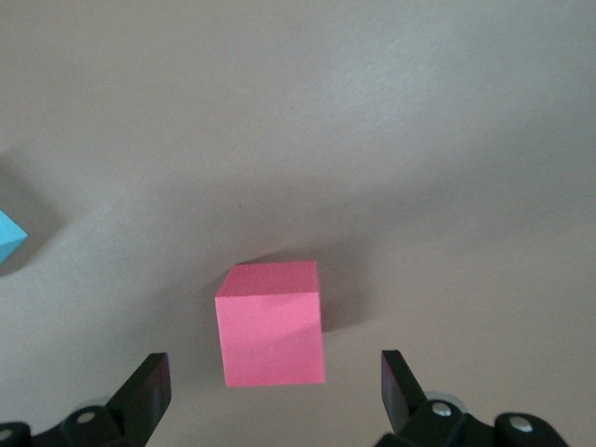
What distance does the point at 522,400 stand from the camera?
0.29 m

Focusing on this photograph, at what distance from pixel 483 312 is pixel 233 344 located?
188 mm

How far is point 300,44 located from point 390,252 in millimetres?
156

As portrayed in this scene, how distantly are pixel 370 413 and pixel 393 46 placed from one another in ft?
0.90

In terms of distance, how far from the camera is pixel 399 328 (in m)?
0.27

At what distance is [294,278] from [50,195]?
184mm

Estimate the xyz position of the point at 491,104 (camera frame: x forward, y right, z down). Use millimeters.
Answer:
(242, 129, -81)

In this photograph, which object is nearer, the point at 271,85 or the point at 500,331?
the point at 271,85

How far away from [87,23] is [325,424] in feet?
1.11

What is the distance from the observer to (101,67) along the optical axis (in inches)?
9.33

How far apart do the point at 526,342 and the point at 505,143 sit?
0.504 ft

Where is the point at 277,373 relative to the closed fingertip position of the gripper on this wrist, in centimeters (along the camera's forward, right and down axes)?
(5.2, -0.3, 3.0)

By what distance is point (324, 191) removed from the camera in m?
0.25

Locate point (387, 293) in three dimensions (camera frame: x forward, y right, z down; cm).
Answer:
(26.8, 6.5, 5.1)

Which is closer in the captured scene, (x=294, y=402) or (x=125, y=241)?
(x=125, y=241)

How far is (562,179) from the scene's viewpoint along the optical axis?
25.2 cm

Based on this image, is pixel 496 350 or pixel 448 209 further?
pixel 496 350

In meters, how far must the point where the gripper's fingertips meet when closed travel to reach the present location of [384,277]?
0.13

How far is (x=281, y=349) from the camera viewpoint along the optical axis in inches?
8.38

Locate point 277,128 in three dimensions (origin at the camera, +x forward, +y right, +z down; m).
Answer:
(0.245, -0.016, -0.066)

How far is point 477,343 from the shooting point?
0.906ft

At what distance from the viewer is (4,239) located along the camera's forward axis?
0.24 meters

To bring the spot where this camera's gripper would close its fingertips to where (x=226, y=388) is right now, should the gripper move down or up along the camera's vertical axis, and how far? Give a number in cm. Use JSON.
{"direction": "down", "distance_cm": 7.0}

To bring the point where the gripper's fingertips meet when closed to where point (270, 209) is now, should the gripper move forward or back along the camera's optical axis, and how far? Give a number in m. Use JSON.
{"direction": "forward", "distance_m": 0.092}

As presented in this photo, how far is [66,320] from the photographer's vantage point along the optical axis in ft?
0.89
